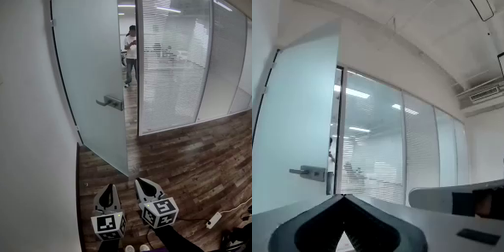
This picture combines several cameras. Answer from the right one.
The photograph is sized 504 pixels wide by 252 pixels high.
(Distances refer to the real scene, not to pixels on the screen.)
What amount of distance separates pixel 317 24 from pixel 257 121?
151.3 cm

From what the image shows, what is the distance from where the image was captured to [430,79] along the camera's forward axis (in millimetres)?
3229

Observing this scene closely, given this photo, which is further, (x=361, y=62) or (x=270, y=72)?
(x=361, y=62)

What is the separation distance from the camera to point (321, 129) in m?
0.659

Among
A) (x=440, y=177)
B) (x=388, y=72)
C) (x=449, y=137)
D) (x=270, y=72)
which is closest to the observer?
(x=270, y=72)

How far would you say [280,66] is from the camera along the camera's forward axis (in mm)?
992

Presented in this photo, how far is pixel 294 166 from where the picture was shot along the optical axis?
0.639 meters

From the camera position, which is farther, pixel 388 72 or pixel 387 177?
pixel 388 72

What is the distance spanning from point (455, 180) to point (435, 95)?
2.233 m

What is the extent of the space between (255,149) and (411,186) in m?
2.175

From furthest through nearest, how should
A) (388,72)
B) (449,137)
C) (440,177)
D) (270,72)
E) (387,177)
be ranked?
(449,137) > (440,177) > (388,72) > (387,177) > (270,72)

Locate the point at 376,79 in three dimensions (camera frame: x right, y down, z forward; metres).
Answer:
(-0.008, -0.719, 1.995)

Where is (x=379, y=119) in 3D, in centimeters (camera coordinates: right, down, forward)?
(2.6, -9.7, 185.9)

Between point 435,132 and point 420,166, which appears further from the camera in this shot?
point 435,132

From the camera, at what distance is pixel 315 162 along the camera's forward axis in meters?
0.614

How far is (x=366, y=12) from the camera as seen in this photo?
1.741 m

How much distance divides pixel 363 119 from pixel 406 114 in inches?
35.53

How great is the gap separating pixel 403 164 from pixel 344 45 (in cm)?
201.5

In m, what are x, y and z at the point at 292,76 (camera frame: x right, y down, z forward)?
(-0.681, -0.429, 0.874)

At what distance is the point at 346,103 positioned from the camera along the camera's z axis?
5.110 feet

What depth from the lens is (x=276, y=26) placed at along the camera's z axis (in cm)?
88.7

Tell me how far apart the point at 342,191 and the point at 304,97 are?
1.084 meters

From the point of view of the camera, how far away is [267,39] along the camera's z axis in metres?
0.784
